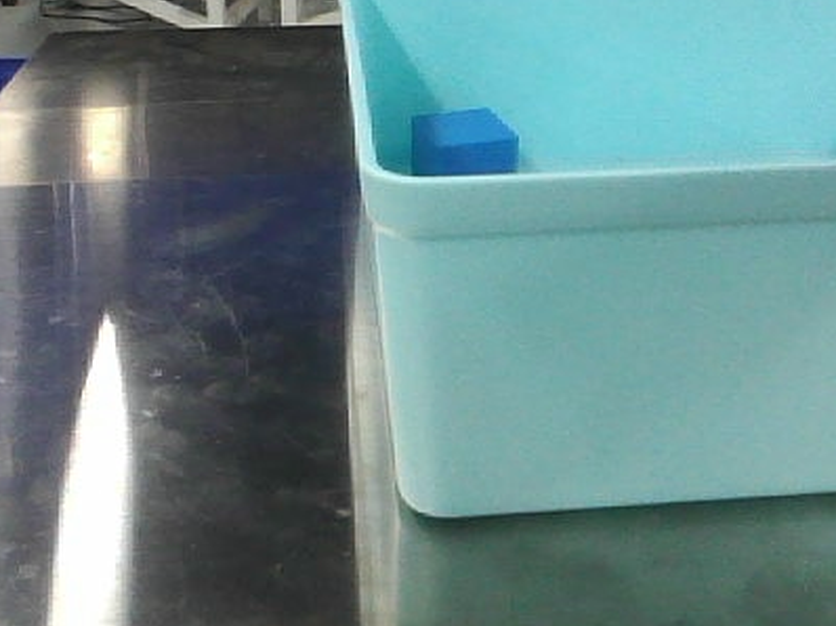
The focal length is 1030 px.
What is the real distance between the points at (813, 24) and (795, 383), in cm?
25.4
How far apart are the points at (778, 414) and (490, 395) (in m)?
0.07
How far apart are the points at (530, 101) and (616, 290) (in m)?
0.23
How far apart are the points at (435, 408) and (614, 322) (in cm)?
4.8
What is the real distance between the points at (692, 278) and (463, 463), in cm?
7.3
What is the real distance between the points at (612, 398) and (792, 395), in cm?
4.7
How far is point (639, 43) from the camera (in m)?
0.46
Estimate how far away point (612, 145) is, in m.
0.47
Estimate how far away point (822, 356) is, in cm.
25.7
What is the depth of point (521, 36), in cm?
45.6
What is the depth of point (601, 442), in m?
0.26
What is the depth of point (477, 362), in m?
0.25
